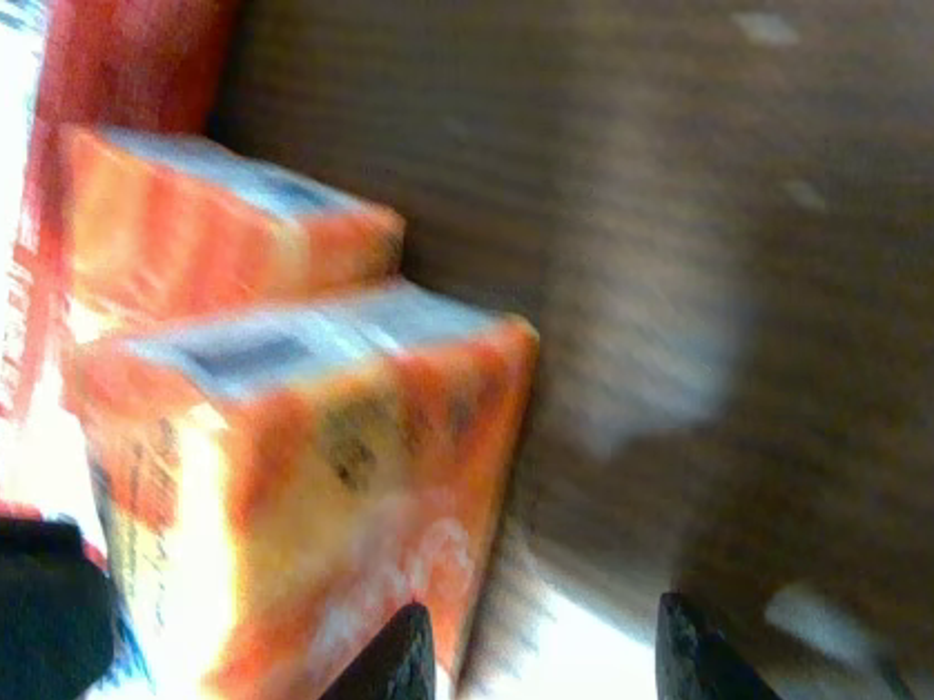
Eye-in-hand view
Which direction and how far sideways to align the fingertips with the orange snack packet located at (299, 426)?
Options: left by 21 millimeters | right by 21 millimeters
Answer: left by 21 millimeters
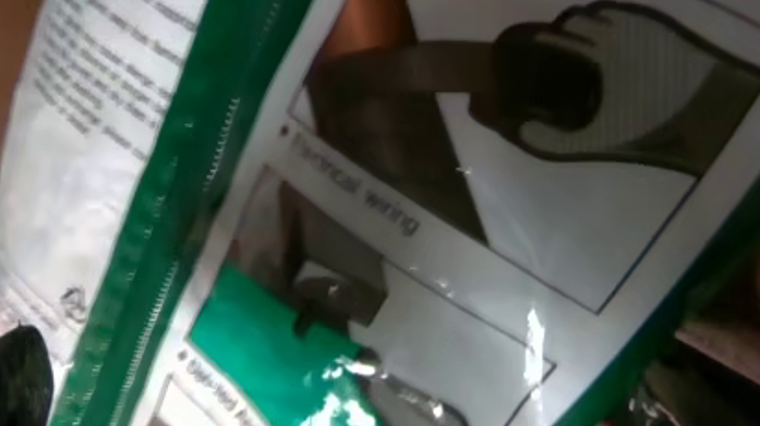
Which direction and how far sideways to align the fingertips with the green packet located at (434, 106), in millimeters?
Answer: right by 16 millimeters
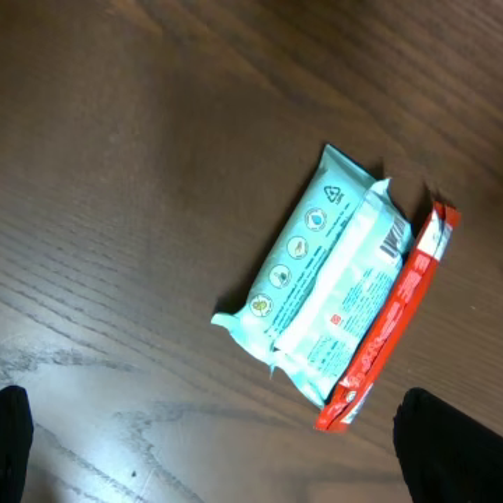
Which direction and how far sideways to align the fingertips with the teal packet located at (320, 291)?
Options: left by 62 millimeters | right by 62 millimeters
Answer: right by 62 millimeters
